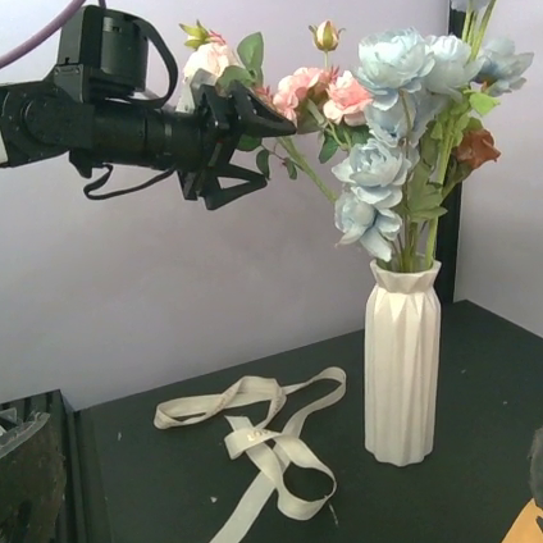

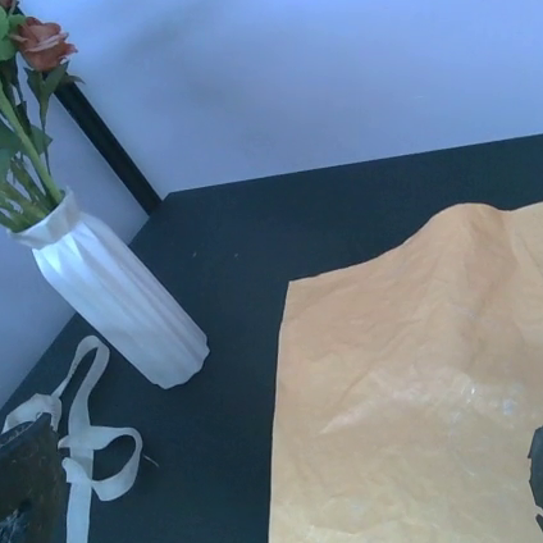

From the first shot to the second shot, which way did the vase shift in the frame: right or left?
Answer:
left
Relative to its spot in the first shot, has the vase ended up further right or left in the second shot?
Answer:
left
